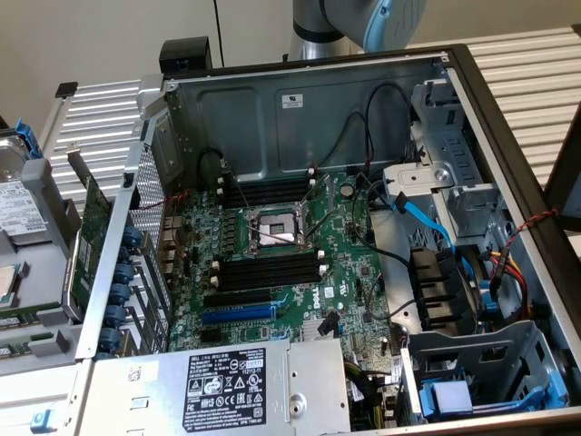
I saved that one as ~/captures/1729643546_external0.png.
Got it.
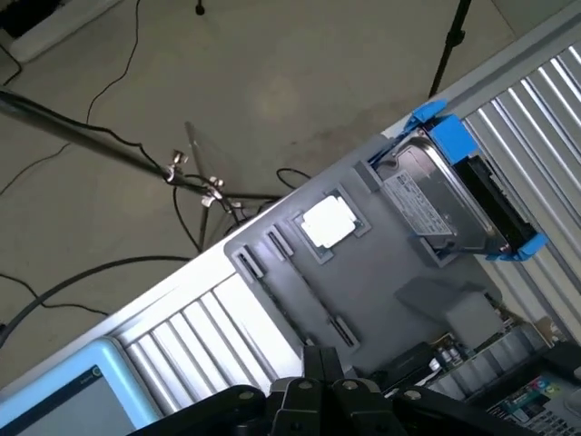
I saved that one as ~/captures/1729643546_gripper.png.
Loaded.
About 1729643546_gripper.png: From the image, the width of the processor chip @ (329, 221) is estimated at 5.0 centimetres.
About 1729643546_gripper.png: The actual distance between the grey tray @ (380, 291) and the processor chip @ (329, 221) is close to 9.0 centimetres.
